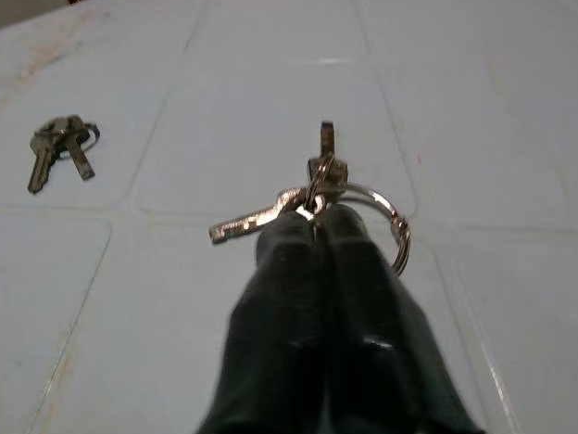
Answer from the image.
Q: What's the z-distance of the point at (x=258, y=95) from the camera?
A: ~7.3 in
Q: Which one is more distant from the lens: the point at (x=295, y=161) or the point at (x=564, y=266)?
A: the point at (x=295, y=161)
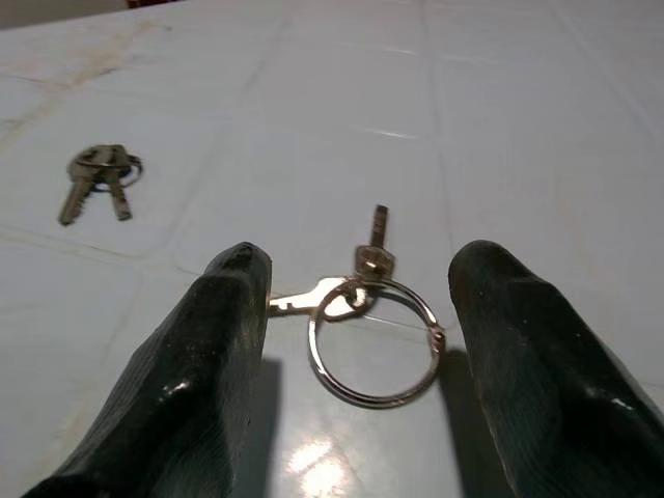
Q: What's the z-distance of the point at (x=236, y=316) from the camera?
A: ~2.8 in
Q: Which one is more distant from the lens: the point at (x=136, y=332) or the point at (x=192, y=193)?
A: the point at (x=192, y=193)
